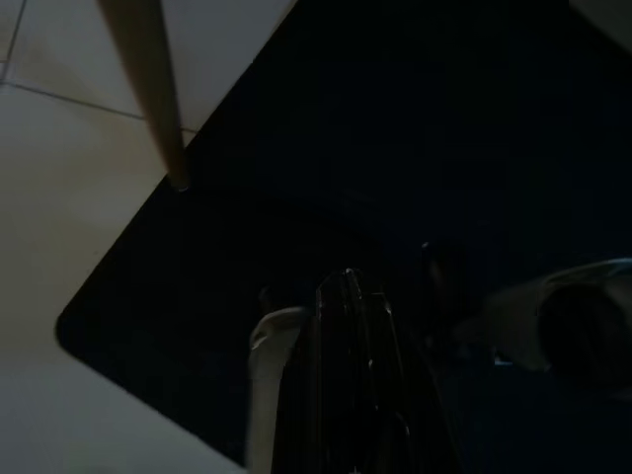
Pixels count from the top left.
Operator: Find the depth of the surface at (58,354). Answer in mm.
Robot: About 600 millimeters.
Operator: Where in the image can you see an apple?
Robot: Not in the image.
